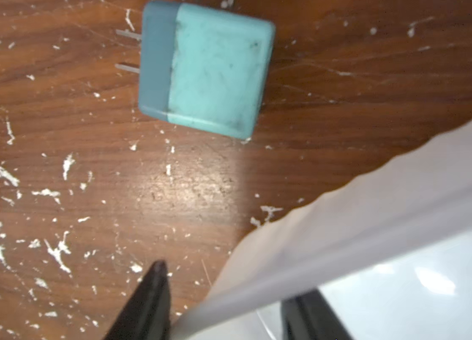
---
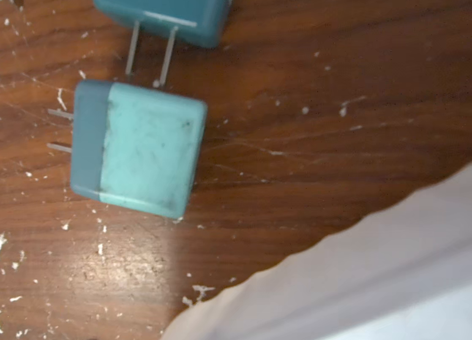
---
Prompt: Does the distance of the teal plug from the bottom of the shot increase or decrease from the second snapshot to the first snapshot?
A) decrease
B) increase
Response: B

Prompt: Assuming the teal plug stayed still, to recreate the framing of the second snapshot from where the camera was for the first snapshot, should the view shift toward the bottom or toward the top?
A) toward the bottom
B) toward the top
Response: B

